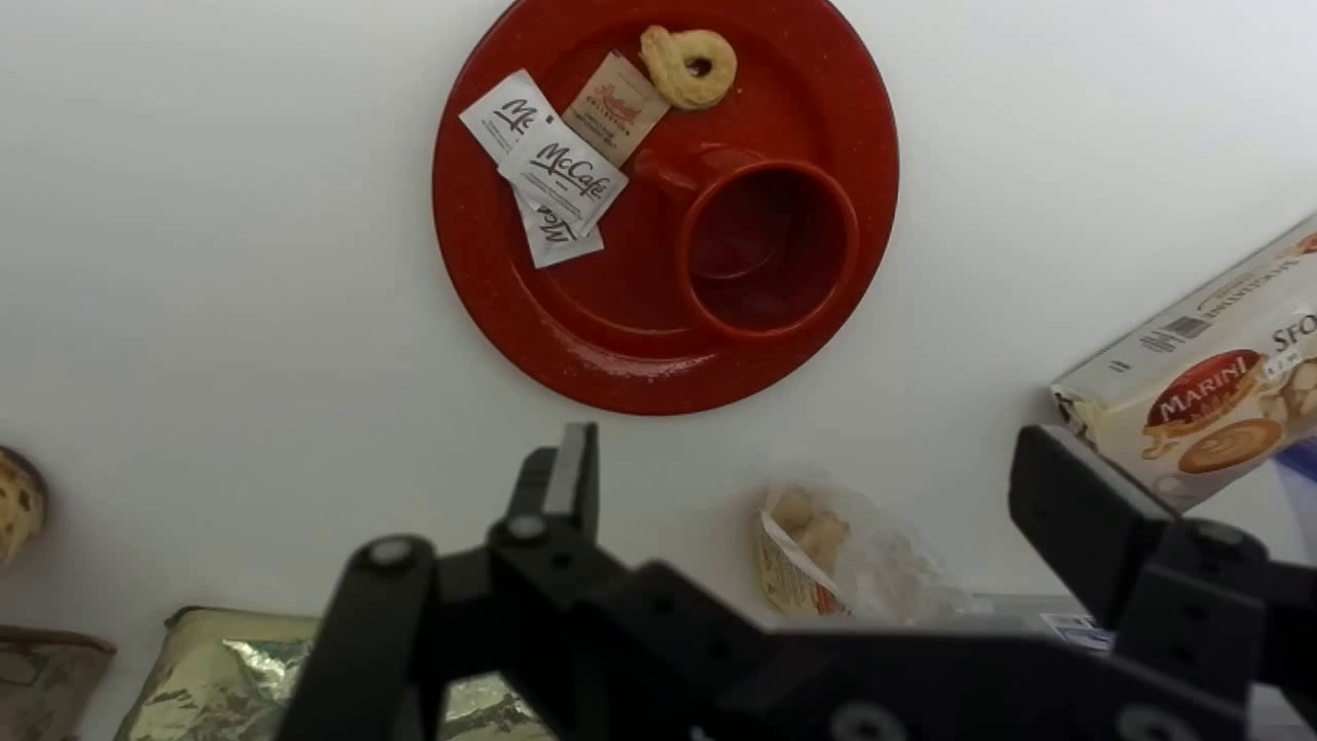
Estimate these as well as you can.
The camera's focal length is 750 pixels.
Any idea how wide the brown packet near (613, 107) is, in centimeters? It's about 4.2 centimeters across.
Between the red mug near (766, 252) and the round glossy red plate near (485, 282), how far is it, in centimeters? I get 16.5 centimeters.
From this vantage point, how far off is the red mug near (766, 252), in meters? Depth: 0.452 meters.
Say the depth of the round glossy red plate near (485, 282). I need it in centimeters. It's 42.4 centimeters away.
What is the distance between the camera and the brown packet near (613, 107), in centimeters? The brown packet near (613, 107) sits about 40.6 centimeters away.
